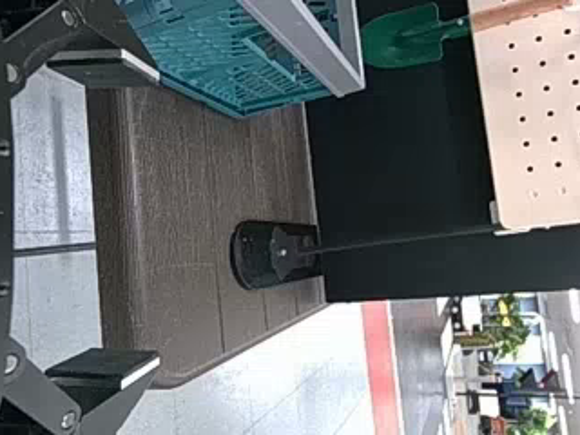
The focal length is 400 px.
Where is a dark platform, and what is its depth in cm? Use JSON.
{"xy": [189, 200], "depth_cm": 37.0}
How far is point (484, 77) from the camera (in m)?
0.46
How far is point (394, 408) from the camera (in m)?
2.16
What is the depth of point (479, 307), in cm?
322.4
